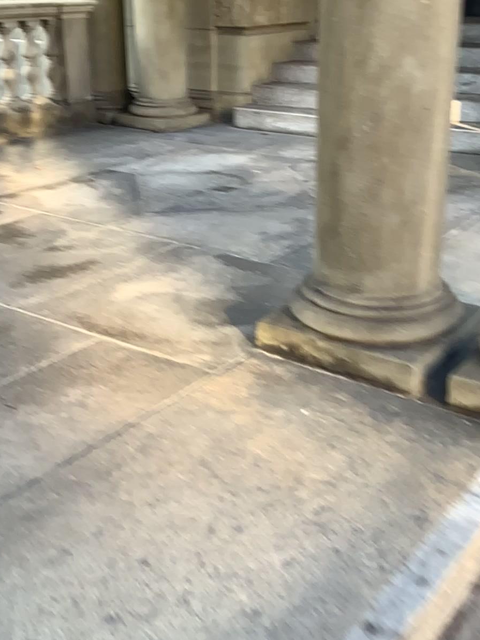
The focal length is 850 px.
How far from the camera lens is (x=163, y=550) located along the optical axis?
74.7 inches

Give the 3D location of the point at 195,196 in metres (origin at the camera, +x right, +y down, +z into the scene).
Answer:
(-0.24, -0.68, 4.63)

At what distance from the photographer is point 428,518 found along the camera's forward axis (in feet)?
6.61

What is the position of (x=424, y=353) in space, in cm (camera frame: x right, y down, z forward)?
(57, 10, 264)

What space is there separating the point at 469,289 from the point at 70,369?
5.34 feet

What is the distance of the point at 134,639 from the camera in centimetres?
166

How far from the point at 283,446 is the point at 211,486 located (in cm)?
27

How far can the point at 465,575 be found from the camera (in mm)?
1972

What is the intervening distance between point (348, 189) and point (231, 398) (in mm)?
719

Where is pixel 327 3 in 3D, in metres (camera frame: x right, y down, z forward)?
(0.26, -0.92, 2.43)

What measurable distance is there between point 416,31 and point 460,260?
1.46 metres

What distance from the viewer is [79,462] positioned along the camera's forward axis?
2.22 metres

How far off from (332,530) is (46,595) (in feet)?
2.10

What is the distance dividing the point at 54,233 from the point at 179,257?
2.42ft

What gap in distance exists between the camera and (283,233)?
405 centimetres

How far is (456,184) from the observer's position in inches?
190

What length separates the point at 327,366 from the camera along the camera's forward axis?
272 centimetres

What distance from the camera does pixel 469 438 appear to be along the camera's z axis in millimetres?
2369
